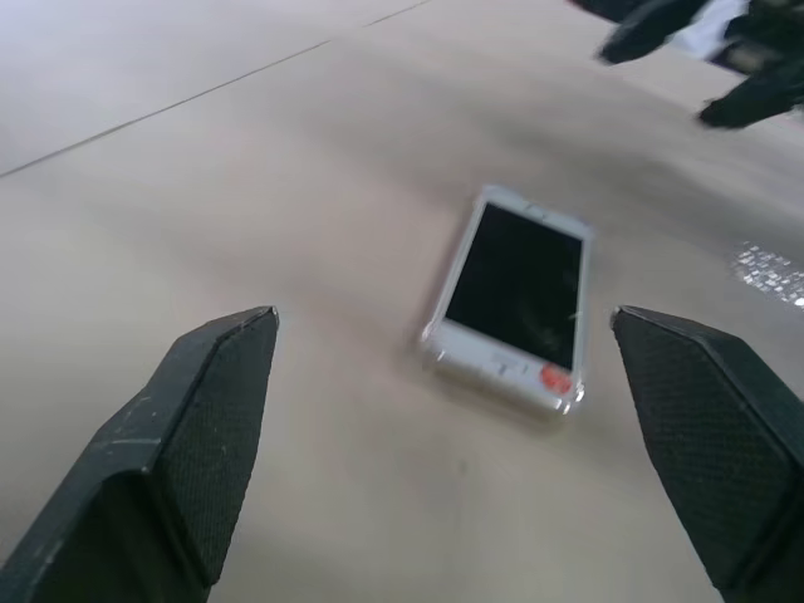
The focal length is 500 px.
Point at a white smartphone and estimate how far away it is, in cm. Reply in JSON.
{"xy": [506, 327], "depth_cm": 18.3}
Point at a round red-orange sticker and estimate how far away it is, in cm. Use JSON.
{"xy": [554, 377], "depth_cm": 17.4}
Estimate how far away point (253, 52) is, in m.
0.284
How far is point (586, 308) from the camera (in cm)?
20.4
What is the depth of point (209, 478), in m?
0.067
